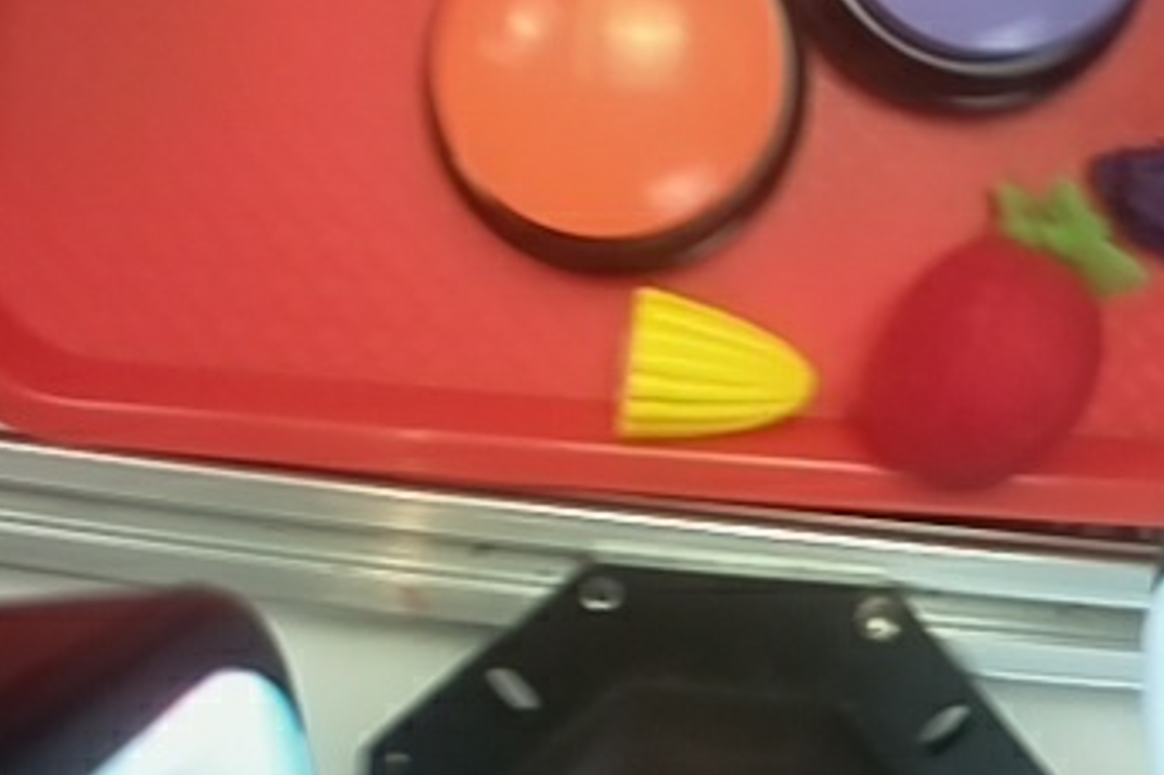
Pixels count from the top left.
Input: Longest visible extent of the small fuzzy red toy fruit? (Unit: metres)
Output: ~0.074 m
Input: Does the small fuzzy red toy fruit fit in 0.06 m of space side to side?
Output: yes
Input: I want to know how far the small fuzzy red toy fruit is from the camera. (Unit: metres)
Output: ~0.230 m
